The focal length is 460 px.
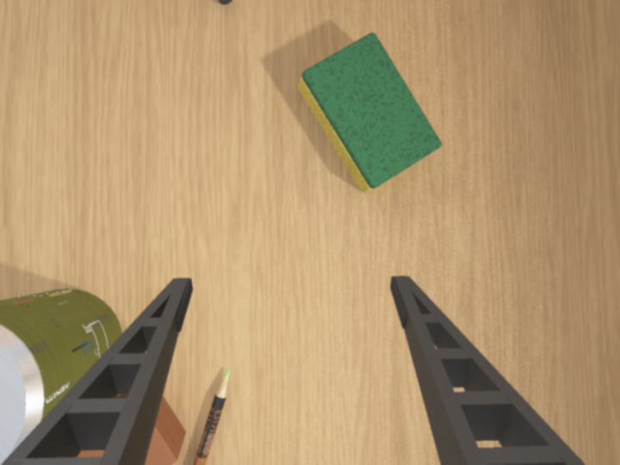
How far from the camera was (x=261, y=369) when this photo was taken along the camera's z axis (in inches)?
11.68

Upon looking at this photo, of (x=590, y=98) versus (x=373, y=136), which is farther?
(x=590, y=98)

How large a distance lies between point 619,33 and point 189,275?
362 millimetres

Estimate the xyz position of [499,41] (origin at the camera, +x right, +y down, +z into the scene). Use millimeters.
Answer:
(137, -138, 332)

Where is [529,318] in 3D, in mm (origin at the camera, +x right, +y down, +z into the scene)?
(155, 61, 325)

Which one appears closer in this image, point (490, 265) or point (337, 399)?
point (337, 399)

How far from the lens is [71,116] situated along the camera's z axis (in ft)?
0.94

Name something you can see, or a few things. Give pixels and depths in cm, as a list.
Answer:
- sponge (368, 112): 28.8 cm
- can (46, 354): 18.0 cm

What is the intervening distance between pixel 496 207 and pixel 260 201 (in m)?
0.17

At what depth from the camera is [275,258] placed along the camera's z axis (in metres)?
0.30

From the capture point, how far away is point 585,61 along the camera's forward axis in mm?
342

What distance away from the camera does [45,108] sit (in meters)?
0.28

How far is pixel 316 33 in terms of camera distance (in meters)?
0.31

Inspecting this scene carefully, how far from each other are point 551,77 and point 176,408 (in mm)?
347

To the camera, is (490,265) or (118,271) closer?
(118,271)

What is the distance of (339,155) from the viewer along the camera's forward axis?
308 mm

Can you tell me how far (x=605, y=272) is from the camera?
0.34 metres

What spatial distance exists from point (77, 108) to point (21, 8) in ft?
0.23
